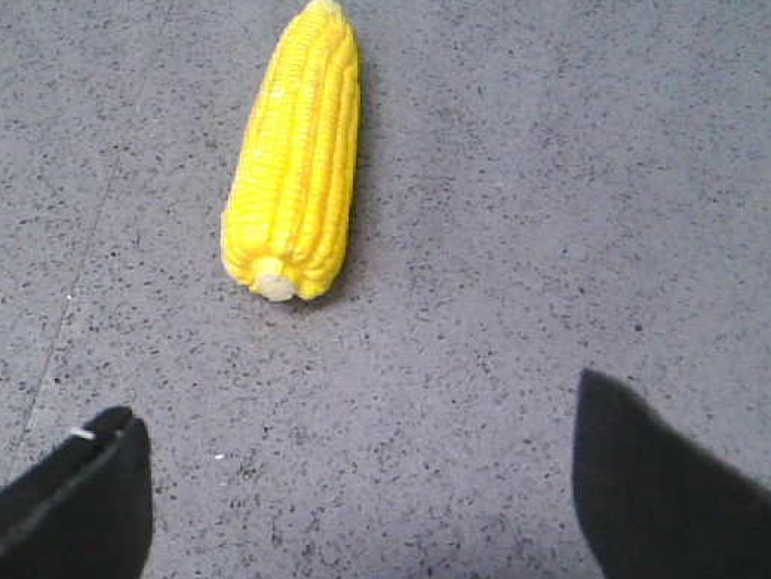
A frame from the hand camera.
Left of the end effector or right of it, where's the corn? I'm going with left.
